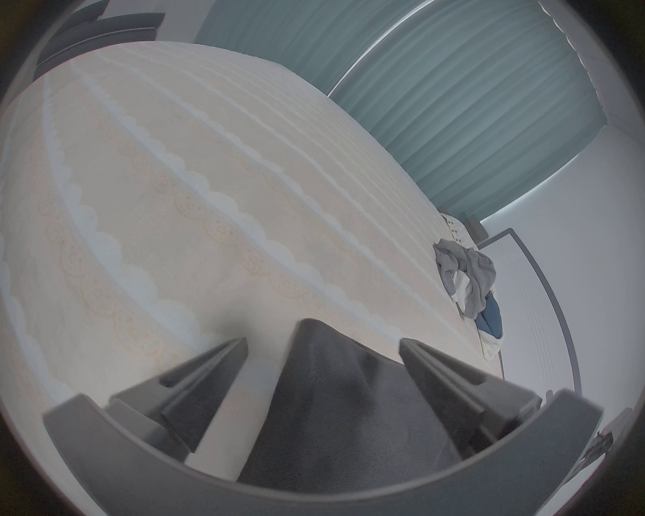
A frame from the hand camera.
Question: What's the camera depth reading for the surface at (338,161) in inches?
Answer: 11.4 inches.

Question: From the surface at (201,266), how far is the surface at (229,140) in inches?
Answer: 5.6 inches.

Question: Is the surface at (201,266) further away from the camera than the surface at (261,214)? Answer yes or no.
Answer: No.

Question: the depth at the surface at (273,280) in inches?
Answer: 4.5 inches.

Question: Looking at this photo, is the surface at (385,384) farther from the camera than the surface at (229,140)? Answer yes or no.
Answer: No.

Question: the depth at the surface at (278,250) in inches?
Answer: 5.1 inches.

